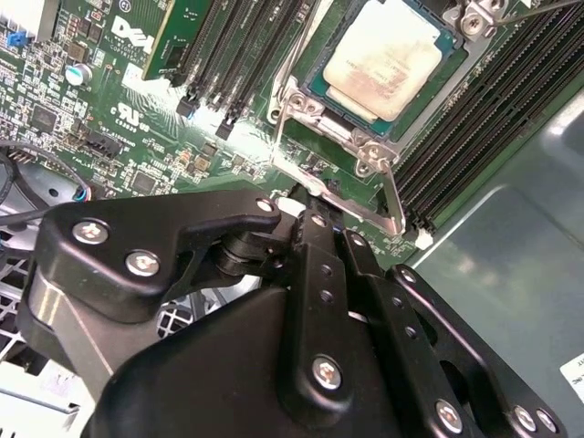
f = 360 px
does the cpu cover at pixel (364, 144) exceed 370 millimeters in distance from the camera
No.
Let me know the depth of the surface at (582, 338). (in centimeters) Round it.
About 13 centimeters.
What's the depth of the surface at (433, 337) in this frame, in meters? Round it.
About 0.10 meters.
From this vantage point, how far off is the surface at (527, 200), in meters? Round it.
About 0.17 meters.
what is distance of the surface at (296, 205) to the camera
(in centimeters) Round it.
About 14 centimeters.
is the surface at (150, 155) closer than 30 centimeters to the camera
Yes.
